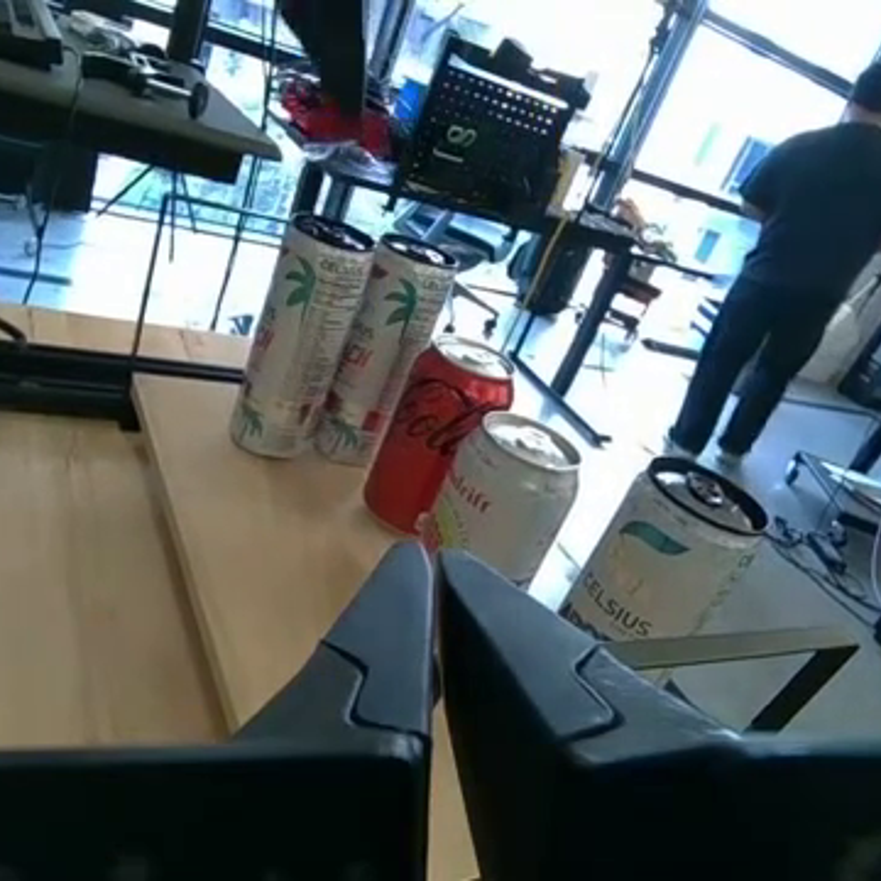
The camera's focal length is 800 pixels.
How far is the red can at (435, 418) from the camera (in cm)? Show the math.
True size ~ 12.6 cm
Endpoints: (369, 507), (488, 349)
Size in pixels = sqrt((488 - 369)**2 + (507 - 349)**2) = 198 px
Distance = focal length * true size / size in pixels = 800 * 12.6 / 198 = 50.9 cm
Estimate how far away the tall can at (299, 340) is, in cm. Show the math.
True size ~ 15.9 cm
Endpoints: (265, 454), (337, 220)
Size in pixels = sqrt((337 - 265)**2 + (454 - 220)**2) = 245 px
Distance = focal length * true size / size in pixels = 800 * 15.9 / 245 = 51.9 cm
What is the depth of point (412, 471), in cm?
49.0
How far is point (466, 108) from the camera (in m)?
2.165
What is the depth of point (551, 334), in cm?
371.2
